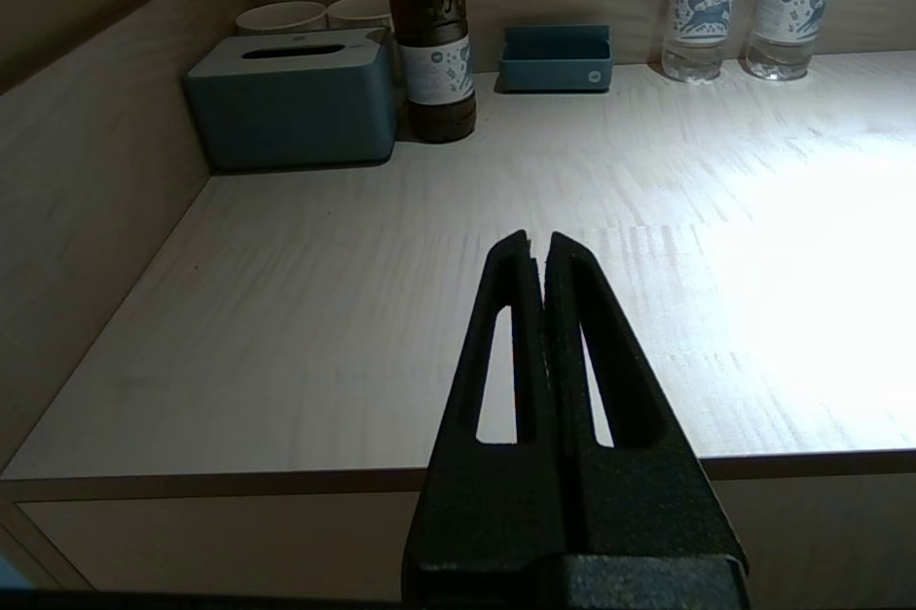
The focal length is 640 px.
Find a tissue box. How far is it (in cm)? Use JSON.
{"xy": [287, 91], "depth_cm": 51.4}
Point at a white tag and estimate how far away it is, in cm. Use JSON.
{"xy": [434, 67], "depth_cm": 54.0}
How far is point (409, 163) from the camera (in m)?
0.556
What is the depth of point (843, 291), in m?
0.394
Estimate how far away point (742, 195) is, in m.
0.488
